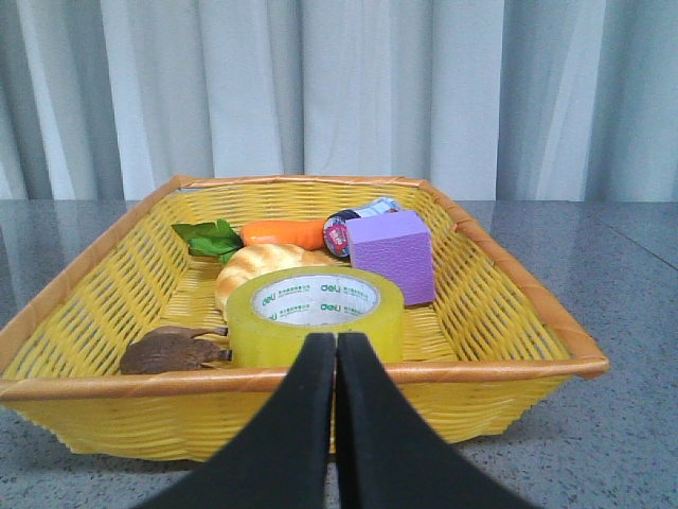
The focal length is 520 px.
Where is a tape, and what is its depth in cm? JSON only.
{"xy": [316, 314], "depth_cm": 36.8}
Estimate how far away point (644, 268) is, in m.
0.514
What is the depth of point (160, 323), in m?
0.384
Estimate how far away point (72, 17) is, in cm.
65.1
